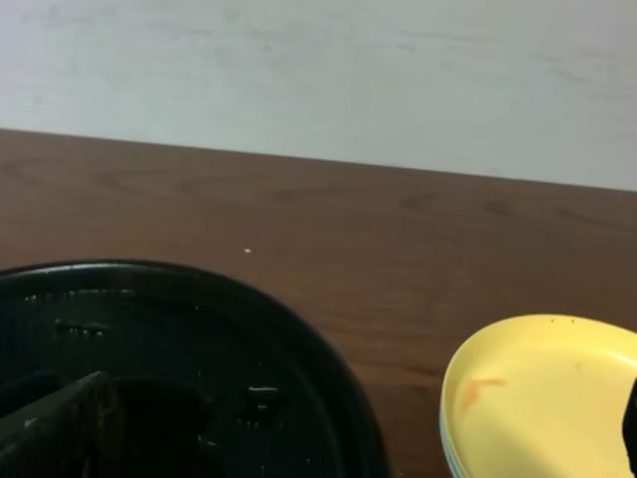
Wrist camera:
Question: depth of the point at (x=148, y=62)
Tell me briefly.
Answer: Looking through the camera, the point at (x=148, y=62) is about 0.615 meters away.

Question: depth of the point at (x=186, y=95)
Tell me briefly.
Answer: Looking through the camera, the point at (x=186, y=95) is about 0.627 meters away.

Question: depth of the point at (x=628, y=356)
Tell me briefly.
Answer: Looking through the camera, the point at (x=628, y=356) is about 0.316 meters away.

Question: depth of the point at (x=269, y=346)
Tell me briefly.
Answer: Looking through the camera, the point at (x=269, y=346) is about 0.347 meters away.

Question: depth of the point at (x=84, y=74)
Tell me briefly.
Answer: Looking through the camera, the point at (x=84, y=74) is about 0.638 meters away.

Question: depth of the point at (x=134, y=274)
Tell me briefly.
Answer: Looking through the camera, the point at (x=134, y=274) is about 0.400 meters away.

